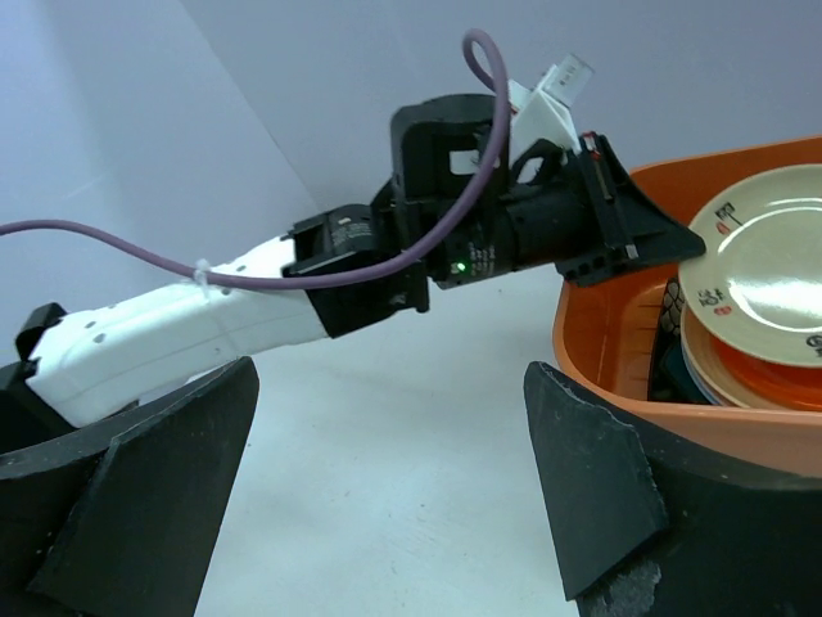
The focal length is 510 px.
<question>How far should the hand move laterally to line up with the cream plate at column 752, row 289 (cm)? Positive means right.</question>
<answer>24.5</answer>
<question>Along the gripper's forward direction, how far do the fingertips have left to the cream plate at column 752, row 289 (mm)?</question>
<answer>156</answer>
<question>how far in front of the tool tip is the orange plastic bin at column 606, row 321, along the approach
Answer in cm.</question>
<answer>22.6</answer>
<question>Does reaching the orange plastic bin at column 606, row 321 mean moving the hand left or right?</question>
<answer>right</answer>
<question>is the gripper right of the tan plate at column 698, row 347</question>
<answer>no</answer>
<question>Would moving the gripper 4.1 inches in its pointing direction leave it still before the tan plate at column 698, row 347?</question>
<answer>yes</answer>
